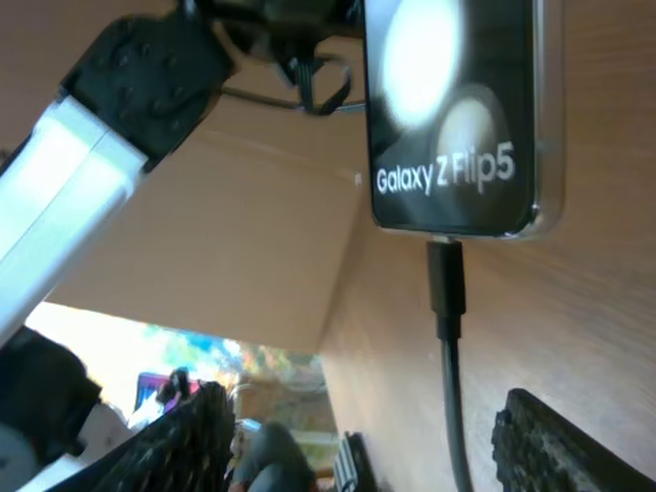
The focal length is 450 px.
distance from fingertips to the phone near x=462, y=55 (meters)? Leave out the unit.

0.077

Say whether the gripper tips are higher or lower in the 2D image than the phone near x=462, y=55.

lower

